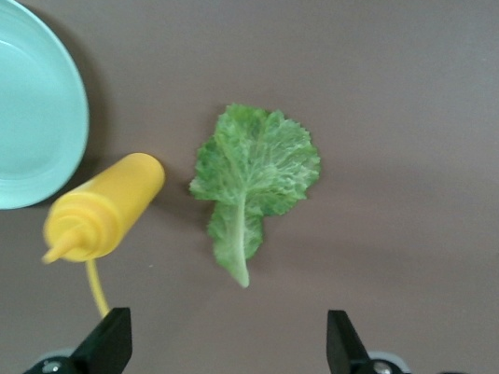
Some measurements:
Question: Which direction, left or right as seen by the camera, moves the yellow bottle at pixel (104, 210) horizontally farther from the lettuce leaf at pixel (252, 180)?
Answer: left

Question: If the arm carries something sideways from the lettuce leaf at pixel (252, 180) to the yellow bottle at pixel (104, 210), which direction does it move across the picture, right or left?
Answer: left

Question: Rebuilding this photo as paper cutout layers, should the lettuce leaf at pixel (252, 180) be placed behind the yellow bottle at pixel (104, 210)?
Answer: yes

